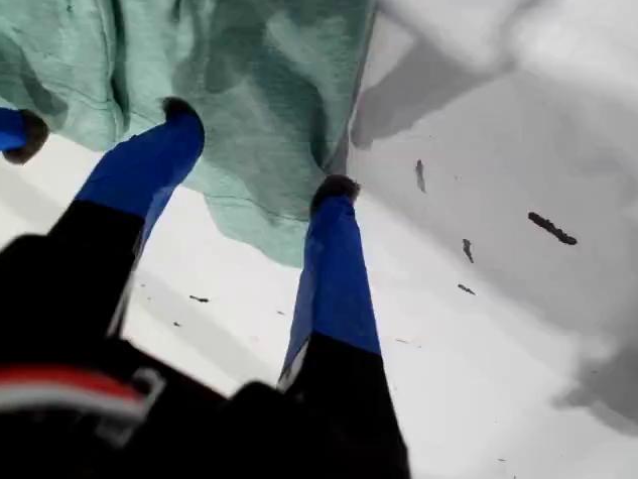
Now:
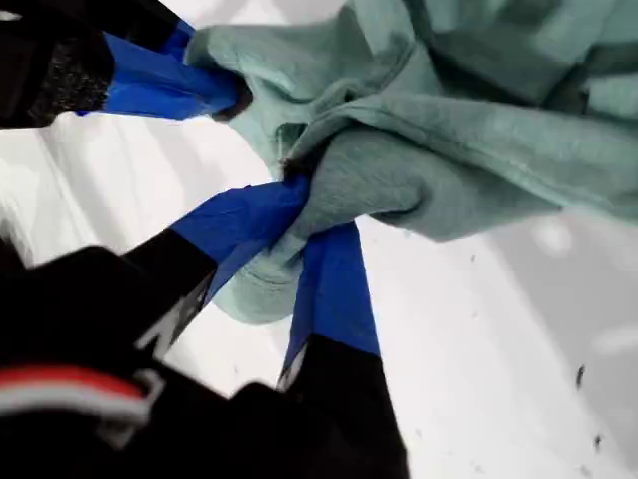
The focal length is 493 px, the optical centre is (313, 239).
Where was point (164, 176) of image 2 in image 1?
out of view
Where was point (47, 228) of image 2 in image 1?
out of view
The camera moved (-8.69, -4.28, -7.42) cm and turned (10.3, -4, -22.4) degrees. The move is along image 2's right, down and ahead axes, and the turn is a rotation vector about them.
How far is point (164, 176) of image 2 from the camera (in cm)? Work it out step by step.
Match in image 1: out of view, so can't triangulate
Estimated depth ≈ 44.7 cm
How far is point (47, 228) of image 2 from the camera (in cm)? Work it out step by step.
Match in image 1: out of view, so can't triangulate
Estimated depth ≈ 65.7 cm
